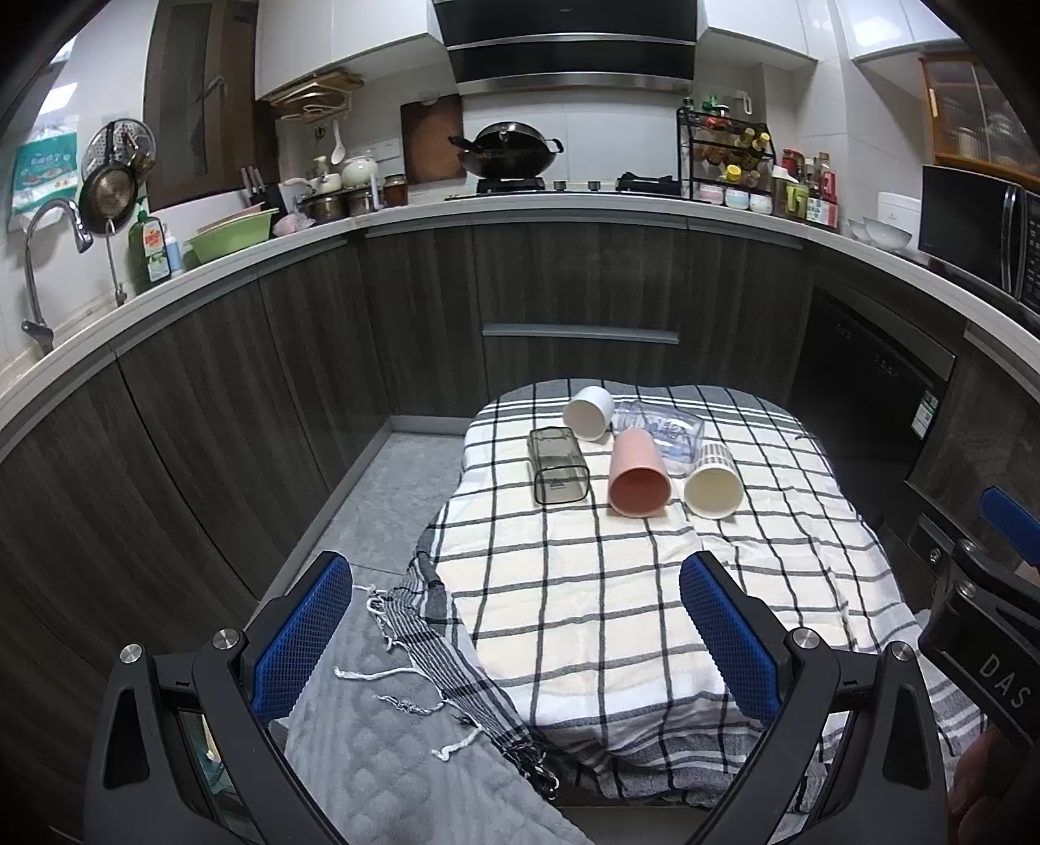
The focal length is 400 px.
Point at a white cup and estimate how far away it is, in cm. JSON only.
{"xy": [590, 412], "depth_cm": 56.9}
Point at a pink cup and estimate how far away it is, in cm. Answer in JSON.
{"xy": [641, 485], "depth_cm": 45.6}
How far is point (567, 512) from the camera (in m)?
0.477
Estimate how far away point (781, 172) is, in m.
0.912
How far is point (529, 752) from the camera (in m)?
0.243
